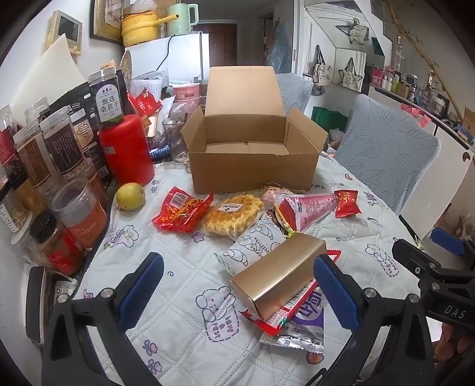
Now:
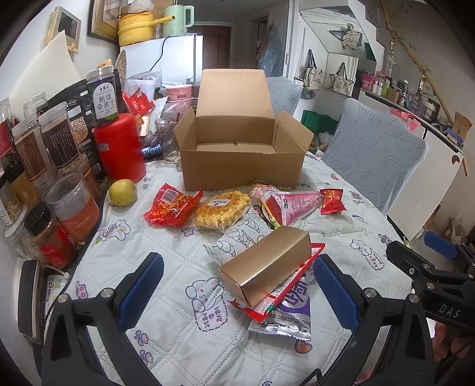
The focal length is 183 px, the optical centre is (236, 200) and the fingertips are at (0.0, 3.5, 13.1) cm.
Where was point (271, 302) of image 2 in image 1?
[284, 315]
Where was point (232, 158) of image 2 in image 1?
[243, 160]
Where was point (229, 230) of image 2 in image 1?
[242, 238]
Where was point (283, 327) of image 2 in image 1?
[296, 339]
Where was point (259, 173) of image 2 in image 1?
[272, 175]
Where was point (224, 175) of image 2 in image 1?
[235, 177]
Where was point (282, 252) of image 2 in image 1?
[297, 263]
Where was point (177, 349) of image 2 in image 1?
[186, 359]
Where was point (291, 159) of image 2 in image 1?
[305, 160]
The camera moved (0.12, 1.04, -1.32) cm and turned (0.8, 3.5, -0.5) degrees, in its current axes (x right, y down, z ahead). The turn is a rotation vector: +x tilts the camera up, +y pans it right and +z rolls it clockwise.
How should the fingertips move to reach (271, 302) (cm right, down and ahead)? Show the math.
In image 1: (284, 315)
Lens distortion: too large to triangulate
Depth by eye ≈ 15.6 cm
Right of the camera ≈ 3.4 cm
Down from the camera ≈ 9.9 cm
From the fingertips = (right, down, depth) - fingertips = (3.4, 9.9, 15.6) - (0.0, 3.5, 13.1) = (3.4, 6.4, 2.5) cm
Between the fingers? no
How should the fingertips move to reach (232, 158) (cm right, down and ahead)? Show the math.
In image 1: (243, 160)
Lens distortion: small
Without the rotation = (243, 160) rotated by (-0.8, -3.5, 0.5) degrees = (232, 163)
Parallax in y = 163 - 158 = 5 px, too small to triangulate
Depth by eye ≈ 30.5 cm
Right of the camera ≈ -0.7 cm
Down from the camera ≈ -7.2 cm
From the fingertips = (right, down, depth) - fingertips = (-0.7, -7.2, 30.5) - (0.0, 3.5, 13.1) = (-0.7, -10.7, 17.4) cm
Between the fingers? no
